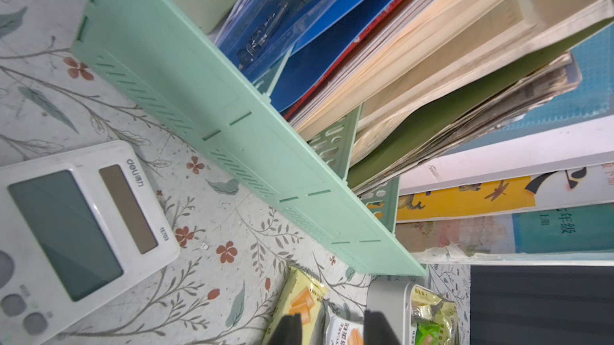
Which of the pale yellow packet at 302,297 or the white calculator at 62,231 survives longer if the picture is cropped upward from its bottom? the white calculator
From the camera's view, which side of the pale yellow packet at 302,297 should you push, left or right, to slide it toward the white calculator at 62,231? right
If a detector's box slid from the white calculator at 62,231 onto the pale yellow packet at 302,297 by mistake, did it slide right or left? right
Rejecting the object shown higher in the frame, which of the white calculator at 62,231 or the pale yellow packet at 302,297 would be chosen? the pale yellow packet
